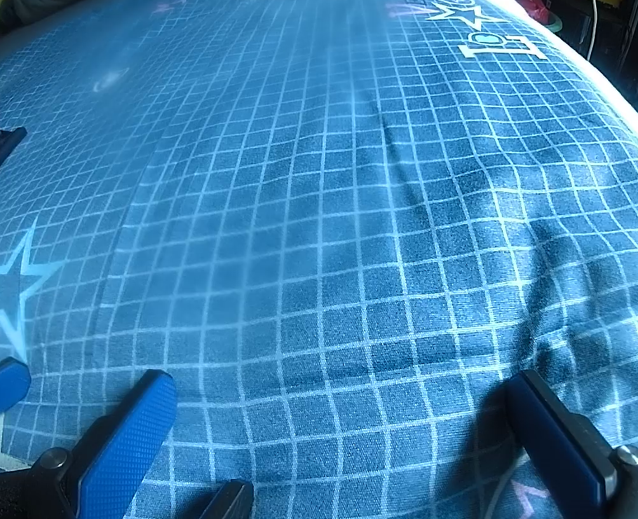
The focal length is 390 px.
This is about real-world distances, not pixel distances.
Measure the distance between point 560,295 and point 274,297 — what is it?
113 mm

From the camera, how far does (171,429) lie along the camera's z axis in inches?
4.65

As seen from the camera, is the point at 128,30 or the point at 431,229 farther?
the point at 128,30

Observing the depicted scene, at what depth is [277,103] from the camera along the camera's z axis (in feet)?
0.748

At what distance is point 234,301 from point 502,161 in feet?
0.475

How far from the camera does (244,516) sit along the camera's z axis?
8.9 centimetres

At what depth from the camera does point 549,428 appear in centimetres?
8.1

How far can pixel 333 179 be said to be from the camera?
7.19 inches

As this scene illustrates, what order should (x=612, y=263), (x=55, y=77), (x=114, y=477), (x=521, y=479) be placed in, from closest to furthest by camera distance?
(x=114, y=477) → (x=521, y=479) → (x=612, y=263) → (x=55, y=77)

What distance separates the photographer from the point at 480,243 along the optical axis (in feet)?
0.495

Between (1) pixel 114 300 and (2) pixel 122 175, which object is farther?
(2) pixel 122 175

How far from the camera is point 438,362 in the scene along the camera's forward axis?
12.6 cm

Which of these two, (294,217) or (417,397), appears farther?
(294,217)

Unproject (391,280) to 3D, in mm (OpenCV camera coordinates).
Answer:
(28, 8, 146)

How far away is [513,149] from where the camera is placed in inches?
7.18

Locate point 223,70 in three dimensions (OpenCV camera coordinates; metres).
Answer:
(-0.075, -0.144, 0.268)

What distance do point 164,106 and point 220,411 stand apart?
216 mm

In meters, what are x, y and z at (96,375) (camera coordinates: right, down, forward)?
(-0.091, 0.046, 0.133)

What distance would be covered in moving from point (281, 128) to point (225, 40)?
0.585 feet

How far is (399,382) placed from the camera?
4.85 inches

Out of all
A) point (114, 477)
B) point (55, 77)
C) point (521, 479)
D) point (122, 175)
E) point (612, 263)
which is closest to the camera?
point (114, 477)

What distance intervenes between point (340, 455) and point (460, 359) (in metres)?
0.053

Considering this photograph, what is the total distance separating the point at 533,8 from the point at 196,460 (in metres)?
1.874
